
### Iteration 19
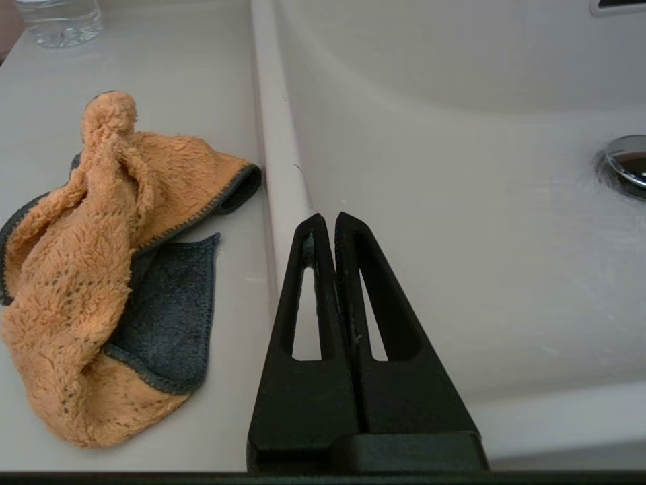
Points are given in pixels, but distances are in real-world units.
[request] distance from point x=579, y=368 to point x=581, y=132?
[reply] It comes to 22.4cm.
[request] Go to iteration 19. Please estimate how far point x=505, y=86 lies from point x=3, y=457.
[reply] Estimated: 41.9cm.
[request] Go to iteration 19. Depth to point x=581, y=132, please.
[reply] Approximately 37.7cm.

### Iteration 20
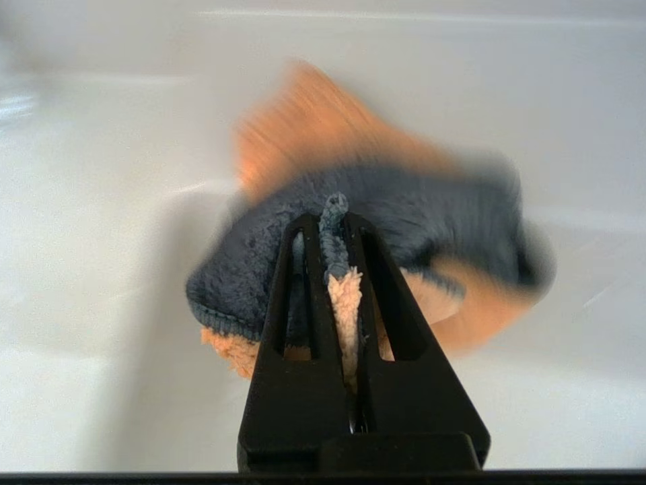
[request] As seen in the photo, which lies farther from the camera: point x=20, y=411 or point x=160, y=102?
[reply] I think point x=160, y=102.
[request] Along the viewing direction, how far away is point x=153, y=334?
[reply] About 25.1cm.
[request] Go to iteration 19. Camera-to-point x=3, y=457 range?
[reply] That's 16.6cm.
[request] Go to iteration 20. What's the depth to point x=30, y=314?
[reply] Its depth is about 26.0cm.
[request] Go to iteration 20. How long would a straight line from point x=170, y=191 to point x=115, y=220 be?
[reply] Straight line: 4.2cm.
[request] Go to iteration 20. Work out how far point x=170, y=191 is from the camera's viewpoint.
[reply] It's 29.1cm away.
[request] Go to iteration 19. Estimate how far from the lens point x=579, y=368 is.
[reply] Somewhere near 23.8cm.
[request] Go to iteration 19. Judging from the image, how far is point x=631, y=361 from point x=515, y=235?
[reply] About 9.6cm apart.
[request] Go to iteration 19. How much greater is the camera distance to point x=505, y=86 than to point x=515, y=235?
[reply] 8.3cm farther.
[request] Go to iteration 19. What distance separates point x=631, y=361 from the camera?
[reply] Point x=631, y=361 sits about 24.2cm away.
